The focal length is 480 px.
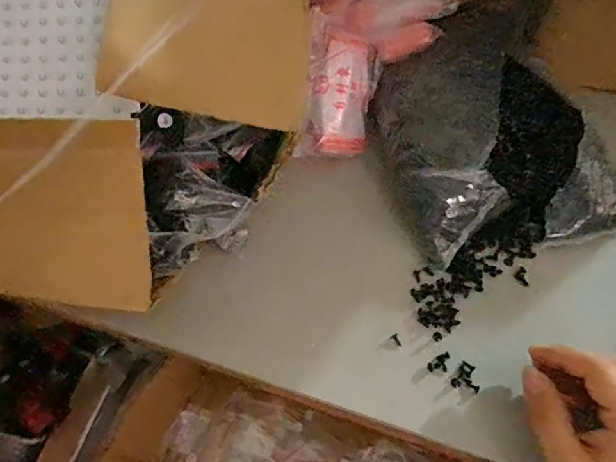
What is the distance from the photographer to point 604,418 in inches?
10.70

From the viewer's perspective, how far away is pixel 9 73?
31.0cm

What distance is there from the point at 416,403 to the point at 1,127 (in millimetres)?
312

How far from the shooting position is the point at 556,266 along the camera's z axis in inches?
14.59

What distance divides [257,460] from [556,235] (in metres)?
0.339

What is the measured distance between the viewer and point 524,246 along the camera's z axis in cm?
37.1

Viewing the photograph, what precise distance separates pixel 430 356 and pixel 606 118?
268 millimetres

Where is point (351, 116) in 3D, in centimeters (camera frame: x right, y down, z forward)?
(3.7, -9.6, 39.8)

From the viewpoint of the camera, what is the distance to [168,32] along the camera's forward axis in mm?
286

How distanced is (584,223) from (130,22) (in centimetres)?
34.5

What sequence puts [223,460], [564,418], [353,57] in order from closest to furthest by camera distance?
[564,418], [353,57], [223,460]

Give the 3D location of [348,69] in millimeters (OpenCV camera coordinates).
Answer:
(33, -132, 390)

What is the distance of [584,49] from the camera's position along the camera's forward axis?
0.390 meters

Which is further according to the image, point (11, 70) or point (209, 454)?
point (209, 454)

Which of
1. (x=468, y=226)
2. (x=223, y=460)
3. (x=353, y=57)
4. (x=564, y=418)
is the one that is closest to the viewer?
(x=564, y=418)

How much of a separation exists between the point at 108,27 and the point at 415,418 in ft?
1.027

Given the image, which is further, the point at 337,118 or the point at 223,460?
the point at 223,460

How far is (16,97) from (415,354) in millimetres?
318

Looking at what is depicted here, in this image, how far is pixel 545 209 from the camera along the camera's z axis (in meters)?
0.364

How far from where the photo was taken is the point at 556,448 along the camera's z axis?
0.936 feet

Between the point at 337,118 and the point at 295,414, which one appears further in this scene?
the point at 295,414

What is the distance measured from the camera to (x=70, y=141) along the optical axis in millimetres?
277

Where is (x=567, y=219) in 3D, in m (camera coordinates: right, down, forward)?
(0.197, -0.009, 0.361)
